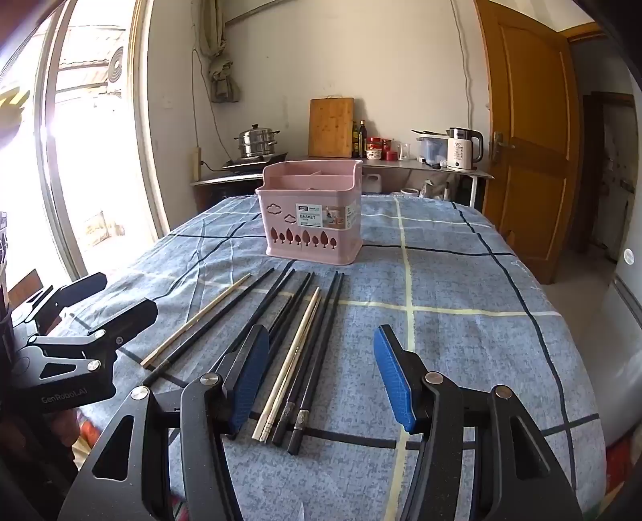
Would pixel (380,208) be more than 80 cm from the camera in this shot?
A: No B: Yes
A
Compute the norm of the vector from pixel (266,178) to pixel (215,107).
A: 45 cm B: 168 cm C: 87 cm
B
Is pixel (304,271) or pixel (385,290) the nearer one?
A: pixel (385,290) B: pixel (304,271)
A
For pixel (215,107) and pixel (355,469), which is farther from the camera?
A: pixel (355,469) B: pixel (215,107)
B
